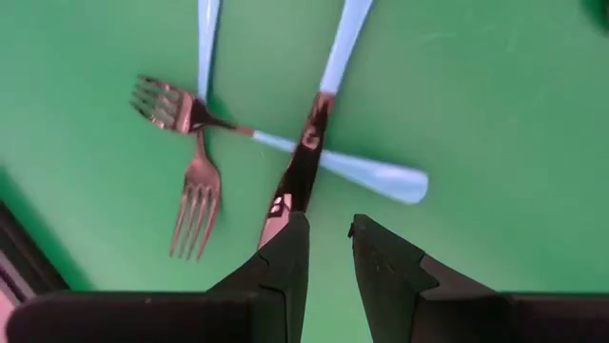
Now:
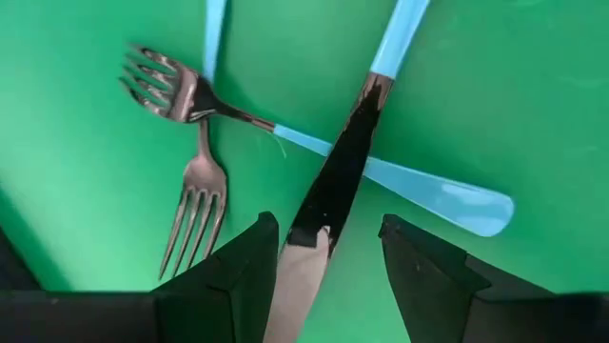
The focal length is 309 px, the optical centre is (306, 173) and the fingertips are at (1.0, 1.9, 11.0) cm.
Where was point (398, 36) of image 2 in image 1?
[336, 65]
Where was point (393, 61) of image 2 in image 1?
[335, 81]
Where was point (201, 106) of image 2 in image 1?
[197, 120]
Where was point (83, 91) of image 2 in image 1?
[100, 114]
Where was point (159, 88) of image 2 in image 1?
[164, 108]
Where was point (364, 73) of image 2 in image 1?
[317, 91]
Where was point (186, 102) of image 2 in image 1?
[186, 118]
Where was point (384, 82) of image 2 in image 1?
[330, 98]
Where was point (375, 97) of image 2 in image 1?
[325, 110]
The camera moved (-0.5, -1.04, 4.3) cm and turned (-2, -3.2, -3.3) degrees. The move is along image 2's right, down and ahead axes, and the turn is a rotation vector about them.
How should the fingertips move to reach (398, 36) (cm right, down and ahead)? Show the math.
Match in image 1: (336, 65)
Lens distortion: small
Without the rotation = (336, 65) rotated by (2, 3.2, 3.3) degrees = (361, 54)
Disparity in x = 361 - 398 = -37 px
Pixels from centre = 361 - 306 = 55 px
Depth = (focal length * move right - pixels from centre * move ahead) / disparity = (309 * (-0.5) - 55 * 4.3) / (-37) = (-154.5 - 236.5) / (-37) = -391 / (-37) = 10.6 cm
Right of the camera = (x - centre x) * depth / focal length = (398 - 306) * 10.6 / 309 = 3.2 cm
Down from the camera = (y - centre y) * depth / focal length = (36 - 173) * 10.6 / 309 = -4.7 cm
Offset = (right, down, depth) - fingertips = (3.2, -4.7, 10.6) - (1.0, 1.9, 11.0) = (2.2, -6.6, -0.4) cm
Is that point where the fingertips would close? no
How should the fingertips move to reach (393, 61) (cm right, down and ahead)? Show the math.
Match in image 1: (335, 81)
Lens distortion: small
Without the rotation = (335, 81) rotated by (2, 3.2, 3.3) degrees = (359, 71)
Disparity in x = 359 - 393 = -34 px
Pixels from centre = 359 - 306 = 53 px
Depth = (focal length * move right - pixels from centre * move ahead) / disparity = (309 * (-0.5) - 53 * 4.3) / (-34) = (-154.5 - 227.9) / (-34) = -382.4 / (-34) = 11.2 cm
Right of the camera = (x - centre x) * depth / focal length = (393 - 306) * 11.2 / 309 = 3.2 cm
Down from the camera = (y - centre y) * depth / focal length = (61 - 173) * 11.2 / 309 = -4.1 cm
Offset = (right, down, depth) - fingertips = (3.2, -4.1, 11.2) - (1.0, 1.9, 11.0) = (2.2, -6.0, 0.2) cm
Is that point where the fingertips would close? no
